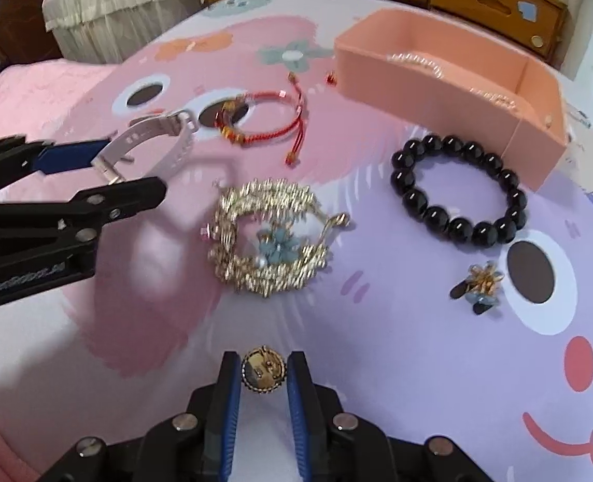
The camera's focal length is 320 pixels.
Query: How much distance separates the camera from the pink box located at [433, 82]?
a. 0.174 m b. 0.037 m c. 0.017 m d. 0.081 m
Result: a.
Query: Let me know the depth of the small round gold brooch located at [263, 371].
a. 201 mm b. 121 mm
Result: b.
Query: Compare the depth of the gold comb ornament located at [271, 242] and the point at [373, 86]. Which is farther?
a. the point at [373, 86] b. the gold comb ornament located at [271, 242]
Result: a.
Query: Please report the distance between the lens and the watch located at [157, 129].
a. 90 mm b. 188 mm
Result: b.
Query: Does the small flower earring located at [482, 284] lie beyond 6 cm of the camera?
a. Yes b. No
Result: a.
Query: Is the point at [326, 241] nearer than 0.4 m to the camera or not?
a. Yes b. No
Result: a.
